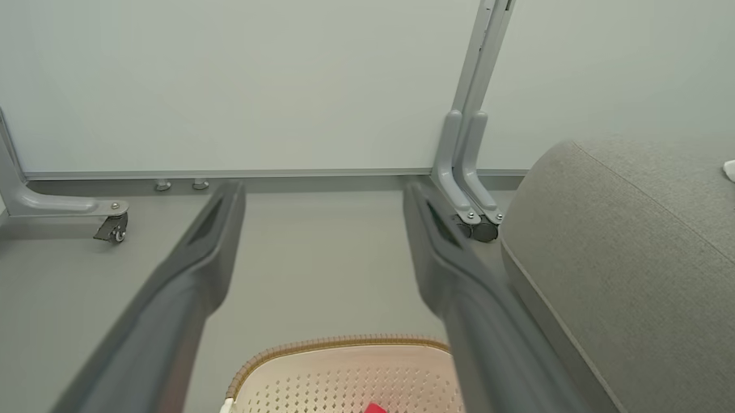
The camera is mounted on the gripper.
At what distance from the camera does the white partition panels at (239,31) appear? Answer in a sentence. That's 698 millimeters.
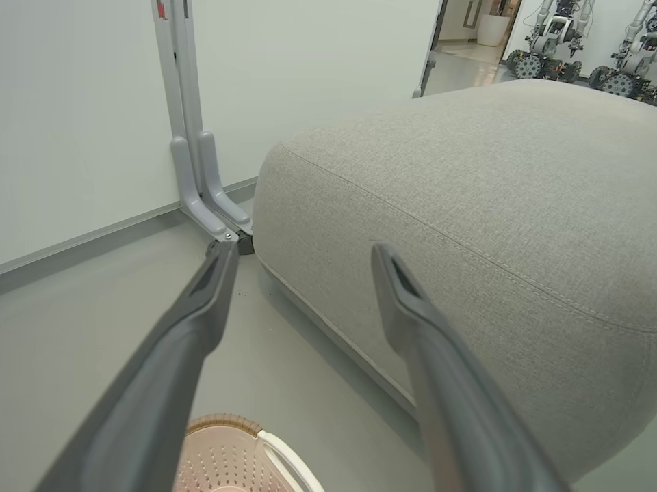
At what distance from the camera does the spot at (181,95) appear? Answer in a sentence. That's 662 millimeters.
